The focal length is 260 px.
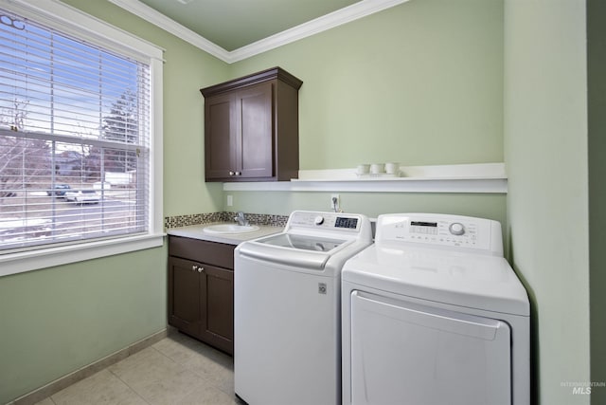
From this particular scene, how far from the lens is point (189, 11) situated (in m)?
2.11

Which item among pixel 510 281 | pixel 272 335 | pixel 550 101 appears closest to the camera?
pixel 550 101

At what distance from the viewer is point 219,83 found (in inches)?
97.7

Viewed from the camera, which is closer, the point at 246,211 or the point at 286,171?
the point at 286,171

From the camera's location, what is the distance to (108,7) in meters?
1.87

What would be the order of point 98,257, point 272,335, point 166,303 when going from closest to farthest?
point 272,335 < point 98,257 < point 166,303

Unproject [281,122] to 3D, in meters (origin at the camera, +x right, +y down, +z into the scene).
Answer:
(-0.18, -0.67, 2.16)

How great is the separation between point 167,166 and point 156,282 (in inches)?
39.9

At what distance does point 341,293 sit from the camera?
1.18m

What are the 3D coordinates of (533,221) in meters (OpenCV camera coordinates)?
(0.76, 0.06, 0.84)

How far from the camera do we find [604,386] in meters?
0.43

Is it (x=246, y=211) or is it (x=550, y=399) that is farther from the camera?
(x=246, y=211)

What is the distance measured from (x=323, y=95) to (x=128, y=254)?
2.07 m

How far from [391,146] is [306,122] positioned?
813 mm

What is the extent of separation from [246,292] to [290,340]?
0.36m

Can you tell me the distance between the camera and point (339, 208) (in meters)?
2.14

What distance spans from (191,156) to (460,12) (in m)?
2.41

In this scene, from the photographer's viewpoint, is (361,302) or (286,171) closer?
(361,302)

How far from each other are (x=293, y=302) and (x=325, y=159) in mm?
1313

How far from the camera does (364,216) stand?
1.81m

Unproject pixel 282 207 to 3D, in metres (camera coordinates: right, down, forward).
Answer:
(-0.20, 0.05, 2.47)

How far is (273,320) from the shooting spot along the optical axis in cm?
136

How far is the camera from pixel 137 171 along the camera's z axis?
2.11m
